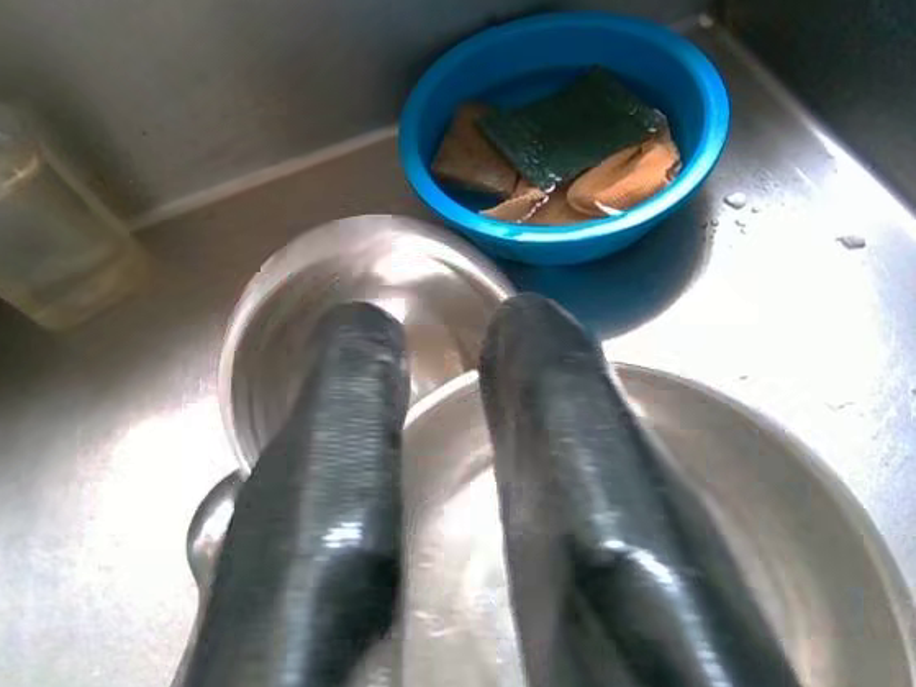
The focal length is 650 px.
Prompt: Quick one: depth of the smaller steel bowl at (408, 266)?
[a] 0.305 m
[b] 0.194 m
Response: [a] 0.305 m

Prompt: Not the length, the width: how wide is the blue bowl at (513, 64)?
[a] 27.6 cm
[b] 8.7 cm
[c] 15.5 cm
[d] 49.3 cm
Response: [c] 15.5 cm

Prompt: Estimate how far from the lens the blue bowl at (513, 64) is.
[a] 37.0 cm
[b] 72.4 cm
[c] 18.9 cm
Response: [a] 37.0 cm

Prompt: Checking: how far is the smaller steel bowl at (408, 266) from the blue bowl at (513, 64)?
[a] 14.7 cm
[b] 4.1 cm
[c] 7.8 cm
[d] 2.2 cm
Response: [a] 14.7 cm

